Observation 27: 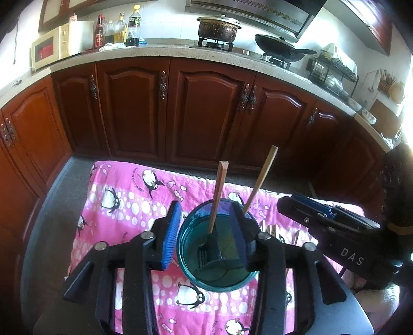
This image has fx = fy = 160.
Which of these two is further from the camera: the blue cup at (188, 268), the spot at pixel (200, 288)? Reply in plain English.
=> When the blue cup at (188, 268) and the spot at pixel (200, 288) are compared by camera distance, the farther is the spot at pixel (200, 288).
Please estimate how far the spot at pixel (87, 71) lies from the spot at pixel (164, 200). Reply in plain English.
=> The spot at pixel (87, 71) and the spot at pixel (164, 200) sit about 31.9 in from each other.
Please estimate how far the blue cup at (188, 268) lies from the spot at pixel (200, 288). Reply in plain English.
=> The blue cup at (188, 268) and the spot at pixel (200, 288) sit about 4.4 in from each other.
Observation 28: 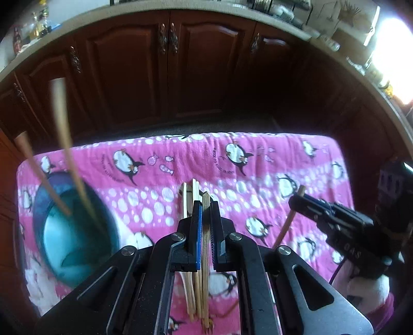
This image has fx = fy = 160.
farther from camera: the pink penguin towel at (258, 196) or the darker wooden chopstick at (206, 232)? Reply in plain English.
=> Comparing how far the pink penguin towel at (258, 196) and the darker wooden chopstick at (206, 232) are from the camera, the farther is the pink penguin towel.
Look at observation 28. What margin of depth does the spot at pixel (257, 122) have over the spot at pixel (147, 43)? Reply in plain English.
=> The offset in depth of the spot at pixel (257, 122) relative to the spot at pixel (147, 43) is 25.8 in.
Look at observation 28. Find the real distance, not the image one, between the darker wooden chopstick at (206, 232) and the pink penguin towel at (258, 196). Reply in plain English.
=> The actual distance between the darker wooden chopstick at (206, 232) and the pink penguin towel at (258, 196) is close to 7.8 in.
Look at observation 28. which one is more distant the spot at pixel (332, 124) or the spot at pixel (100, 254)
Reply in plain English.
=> As for the spot at pixel (332, 124) and the spot at pixel (100, 254), the farther away is the spot at pixel (332, 124).
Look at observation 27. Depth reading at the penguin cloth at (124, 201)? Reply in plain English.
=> The depth of the penguin cloth at (124, 201) is 11.7 in.
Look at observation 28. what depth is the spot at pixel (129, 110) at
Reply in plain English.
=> The distance between the lens and the spot at pixel (129, 110) is 29.9 in.
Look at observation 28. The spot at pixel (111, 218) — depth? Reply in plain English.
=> The spot at pixel (111, 218) appears at a camera distance of 5.0 in.
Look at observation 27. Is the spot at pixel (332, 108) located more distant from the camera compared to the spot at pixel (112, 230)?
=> yep
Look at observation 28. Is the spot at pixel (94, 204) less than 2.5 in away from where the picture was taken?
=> nope
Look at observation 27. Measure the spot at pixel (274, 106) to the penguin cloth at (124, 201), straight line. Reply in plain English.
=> The distance separating the spot at pixel (274, 106) and the penguin cloth at (124, 201) is roughly 31.5 in.
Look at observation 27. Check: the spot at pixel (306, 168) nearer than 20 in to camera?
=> nope
